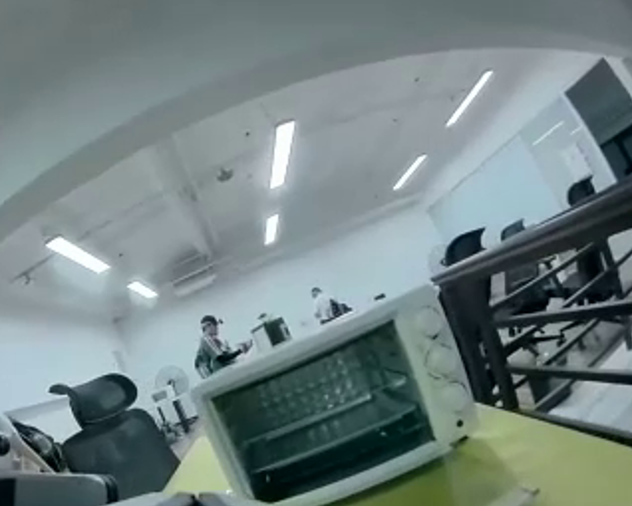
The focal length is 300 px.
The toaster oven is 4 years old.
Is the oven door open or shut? Shut.
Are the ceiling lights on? Yes, they're on.
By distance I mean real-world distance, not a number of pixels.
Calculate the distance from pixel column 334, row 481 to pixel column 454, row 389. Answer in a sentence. I'd say 24.0 centimetres.
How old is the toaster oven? The toaster oven is 4 years old.
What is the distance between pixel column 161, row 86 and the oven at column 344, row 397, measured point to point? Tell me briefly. 147.1 centimetres or so.
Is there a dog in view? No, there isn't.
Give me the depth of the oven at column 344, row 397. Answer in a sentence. I'd say 47.3 centimetres.
